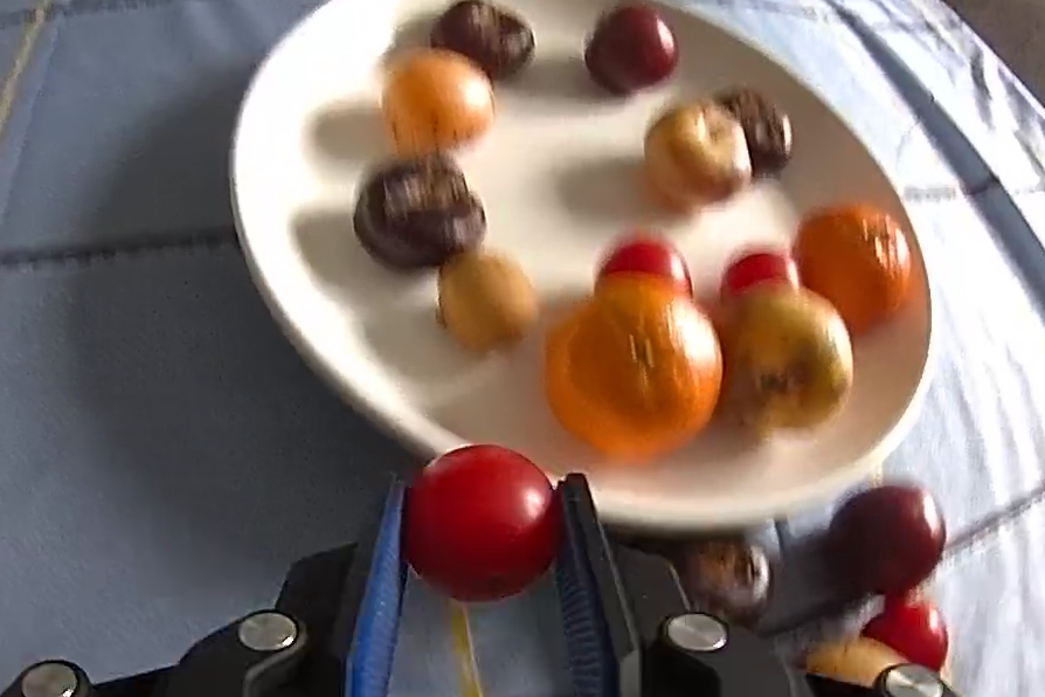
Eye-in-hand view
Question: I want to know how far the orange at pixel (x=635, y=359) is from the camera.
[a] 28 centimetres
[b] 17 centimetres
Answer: b

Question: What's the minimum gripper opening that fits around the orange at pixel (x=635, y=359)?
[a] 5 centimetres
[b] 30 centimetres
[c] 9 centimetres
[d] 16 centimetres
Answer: a

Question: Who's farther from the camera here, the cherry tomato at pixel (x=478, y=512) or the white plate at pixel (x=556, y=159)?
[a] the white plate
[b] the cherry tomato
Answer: a

